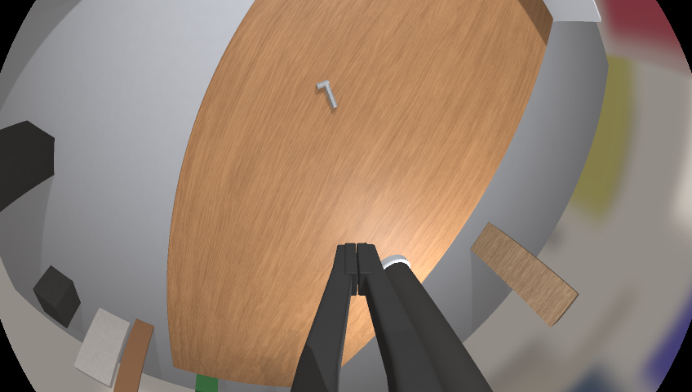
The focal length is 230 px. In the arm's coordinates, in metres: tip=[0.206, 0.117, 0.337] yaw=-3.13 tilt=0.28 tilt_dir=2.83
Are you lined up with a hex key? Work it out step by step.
Hex key: at (328, 92)
Where the gripper would land: (309, 157)
Gap right in the image ≈ 0.030 m
Gap up in the image ≈ 0.105 m
Image right, in the arm's axes = (cos(yaw), sin(yaw)) = (cos(-3.13), sin(-3.13)) = (-1.000, -0.012)
Image up, in the arm's axes = (-sin(yaw), cos(yaw)) = (0.012, -1.000)
Move = gap right × image right + gap up × image up = 0.030 × (-1.000, -0.012) + 0.105 × (0.012, -1.000) = (-0.029, -0.105) m
New position = tip + move = (0.206, 0.117) + (-0.029, -0.105) = (0.177, 0.012) m
Length of the move = √((-0.029)² + (-0.105)²) = 0.109 m
Lined up (within 0.02 m)? 0.109 ≥ 0.02, so no
